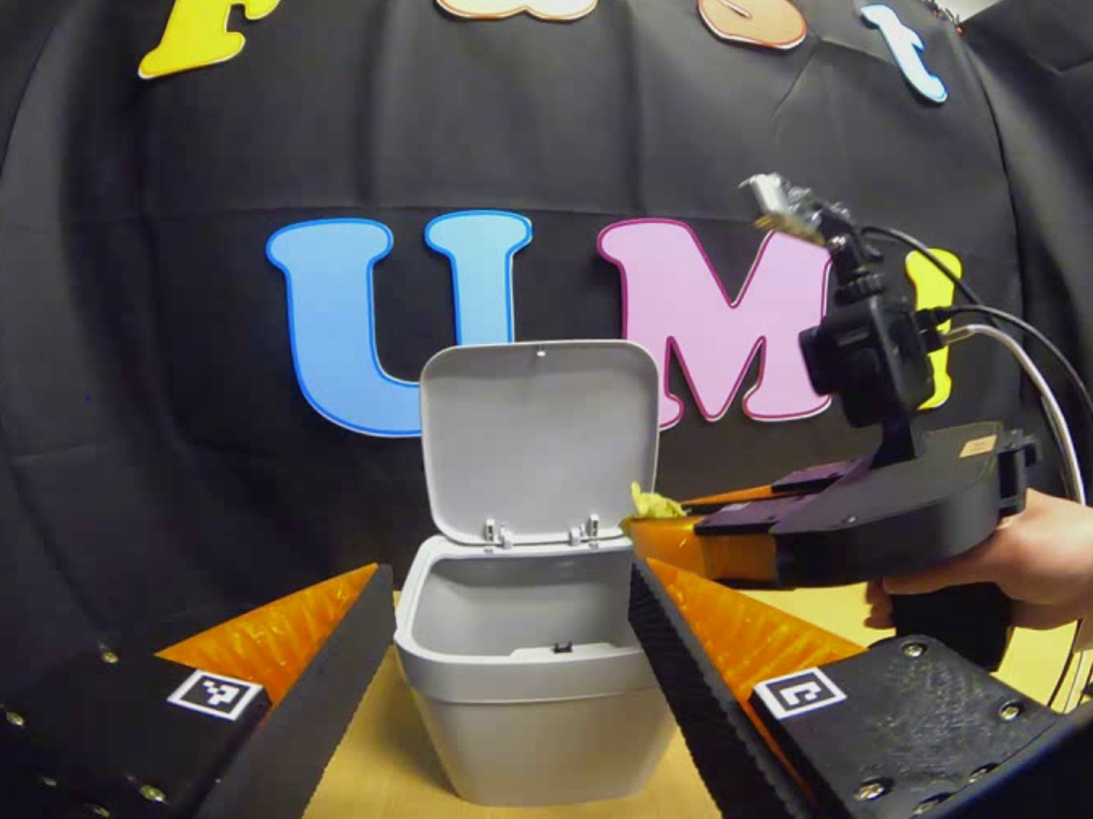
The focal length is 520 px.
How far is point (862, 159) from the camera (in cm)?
62.6
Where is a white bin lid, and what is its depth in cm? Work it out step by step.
Location: (542, 407)
Opposite edges: (423, 448), (657, 441)
Apparent size = √((657 - 423)² + (448 - 441)²) = 234 px
Real size ≈ 19.9 cm
Distance from the camera = focal length · real size / apparent size = 520 · 19.9 / 234 = 44.2 cm
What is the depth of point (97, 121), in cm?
56.3
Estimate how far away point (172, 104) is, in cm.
57.7
